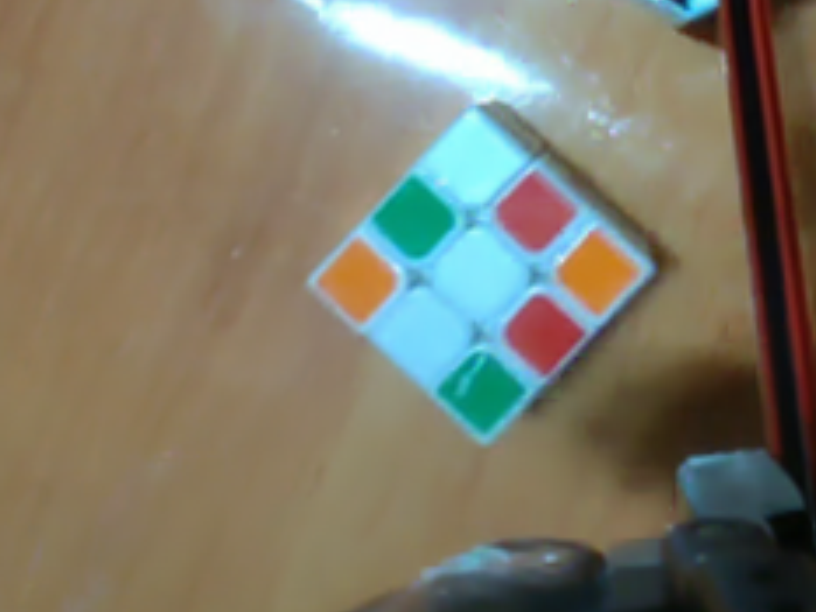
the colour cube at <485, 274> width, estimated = 2.3 in
